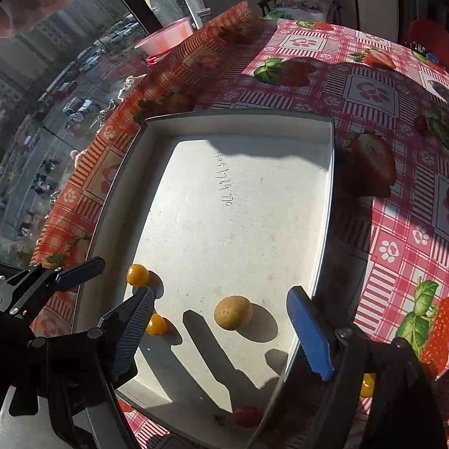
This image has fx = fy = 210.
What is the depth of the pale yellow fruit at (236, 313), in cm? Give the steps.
Real size ≈ 2.8 cm
Endpoints: (213, 313), (252, 313)
Apparent size = 252 - 213 = 39 px
Depth = focal length * real size / apparent size = 210 * 2.8 / 39 = 15.1 cm
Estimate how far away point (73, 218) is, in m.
0.23
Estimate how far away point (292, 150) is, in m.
0.18
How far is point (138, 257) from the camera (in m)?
0.21
